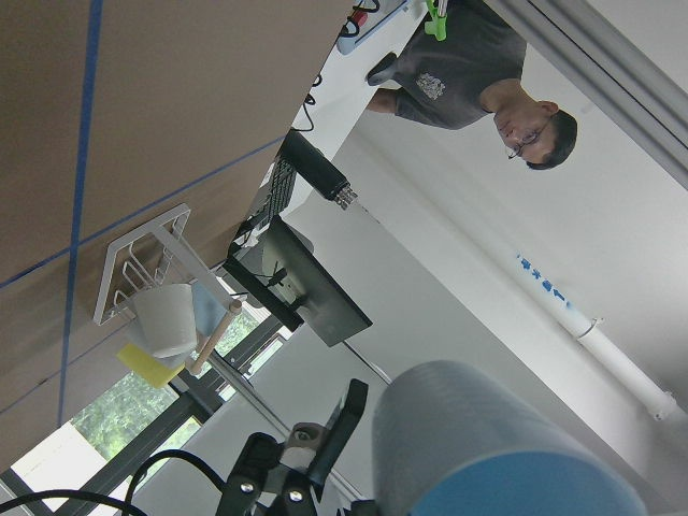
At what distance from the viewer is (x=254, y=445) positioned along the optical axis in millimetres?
242

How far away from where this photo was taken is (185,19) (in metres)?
0.429

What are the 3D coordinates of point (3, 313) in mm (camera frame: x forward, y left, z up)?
(565, 387, -60)

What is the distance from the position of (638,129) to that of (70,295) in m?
0.718

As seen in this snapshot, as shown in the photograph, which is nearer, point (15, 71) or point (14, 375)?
point (15, 71)

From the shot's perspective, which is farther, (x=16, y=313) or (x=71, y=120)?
(x=16, y=313)

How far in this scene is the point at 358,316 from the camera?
106.8cm

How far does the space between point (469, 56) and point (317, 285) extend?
0.928 metres

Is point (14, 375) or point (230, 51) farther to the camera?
point (14, 375)

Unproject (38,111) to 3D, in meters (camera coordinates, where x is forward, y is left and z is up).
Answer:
(0.377, 0.232, 0.113)

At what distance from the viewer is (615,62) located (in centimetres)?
51.3

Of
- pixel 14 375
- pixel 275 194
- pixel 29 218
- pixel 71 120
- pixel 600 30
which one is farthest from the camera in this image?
pixel 275 194

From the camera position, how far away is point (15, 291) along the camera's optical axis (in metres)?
0.551

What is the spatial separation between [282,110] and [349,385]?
612 mm

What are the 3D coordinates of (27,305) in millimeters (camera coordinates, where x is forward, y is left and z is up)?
(594, 378, -54)

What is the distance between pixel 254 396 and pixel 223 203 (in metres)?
0.705

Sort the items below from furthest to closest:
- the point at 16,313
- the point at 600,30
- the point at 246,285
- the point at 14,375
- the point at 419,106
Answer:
1. the point at 419,106
2. the point at 246,285
3. the point at 14,375
4. the point at 16,313
5. the point at 600,30

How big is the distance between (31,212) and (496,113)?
1.457m

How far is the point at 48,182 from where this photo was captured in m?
0.452

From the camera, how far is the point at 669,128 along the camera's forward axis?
1.698 feet

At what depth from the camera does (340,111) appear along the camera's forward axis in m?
1.358

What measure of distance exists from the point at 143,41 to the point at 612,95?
467 mm

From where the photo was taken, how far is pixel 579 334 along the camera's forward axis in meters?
2.561
